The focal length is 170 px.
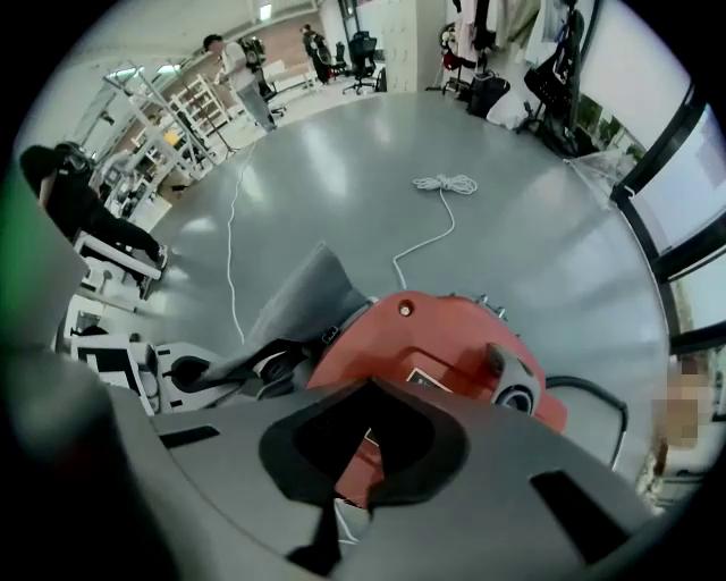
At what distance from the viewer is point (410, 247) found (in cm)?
63.1

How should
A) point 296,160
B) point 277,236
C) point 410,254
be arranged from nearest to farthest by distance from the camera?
point 410,254 < point 277,236 < point 296,160

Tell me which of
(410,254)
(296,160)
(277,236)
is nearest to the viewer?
(410,254)

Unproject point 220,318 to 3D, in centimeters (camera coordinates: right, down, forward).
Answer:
(-67.0, 11.3, 65.2)

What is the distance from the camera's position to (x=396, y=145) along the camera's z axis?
840 mm

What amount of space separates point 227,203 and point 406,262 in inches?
48.06

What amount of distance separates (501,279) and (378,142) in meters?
1.044

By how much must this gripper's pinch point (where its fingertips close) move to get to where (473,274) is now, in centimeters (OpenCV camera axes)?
(40.6, -12.6, 46.9)

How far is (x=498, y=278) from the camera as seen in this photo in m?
0.559

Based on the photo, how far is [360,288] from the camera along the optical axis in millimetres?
612

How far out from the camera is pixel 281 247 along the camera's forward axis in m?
0.704

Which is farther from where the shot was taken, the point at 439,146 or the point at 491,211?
the point at 439,146

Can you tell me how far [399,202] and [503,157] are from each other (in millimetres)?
877

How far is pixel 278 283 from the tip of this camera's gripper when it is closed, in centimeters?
66.3

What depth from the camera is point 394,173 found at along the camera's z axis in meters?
0.760

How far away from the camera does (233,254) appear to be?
74.2cm

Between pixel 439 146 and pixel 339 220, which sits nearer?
pixel 339 220

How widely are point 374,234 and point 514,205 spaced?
2.384 feet

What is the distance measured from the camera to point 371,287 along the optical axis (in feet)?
1.990

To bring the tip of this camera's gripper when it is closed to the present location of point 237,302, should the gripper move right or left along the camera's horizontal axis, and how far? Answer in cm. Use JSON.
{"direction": "left", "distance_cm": 56.2}

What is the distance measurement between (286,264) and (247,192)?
2.347ft

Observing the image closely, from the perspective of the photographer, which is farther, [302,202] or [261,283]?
[302,202]

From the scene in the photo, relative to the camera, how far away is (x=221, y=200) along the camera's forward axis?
0.927m

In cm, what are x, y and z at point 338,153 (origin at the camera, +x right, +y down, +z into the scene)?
(-16.6, -85.4, 87.2)

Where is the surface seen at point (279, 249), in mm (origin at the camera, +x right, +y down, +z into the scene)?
(-383, -199, 705)

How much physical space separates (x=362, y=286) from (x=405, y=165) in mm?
709
